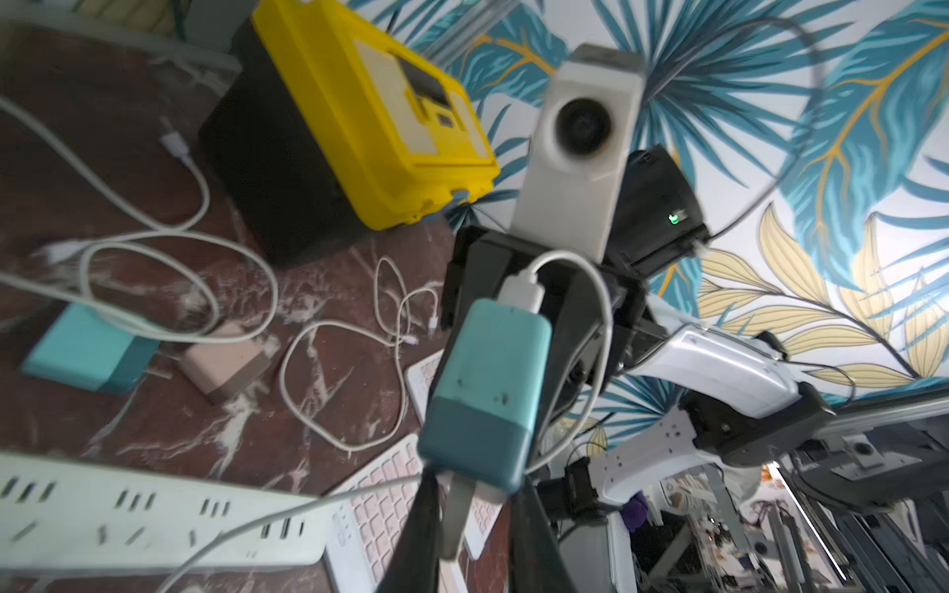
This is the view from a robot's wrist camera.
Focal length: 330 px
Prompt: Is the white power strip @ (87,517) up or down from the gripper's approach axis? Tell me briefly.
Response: It's down.

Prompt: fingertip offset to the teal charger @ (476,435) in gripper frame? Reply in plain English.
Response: 0.1 cm to the right, 2.4 cm up and 0.5 cm back from the fingertips.

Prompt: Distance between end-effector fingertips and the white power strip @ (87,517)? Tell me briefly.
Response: Something like 21.6 cm.

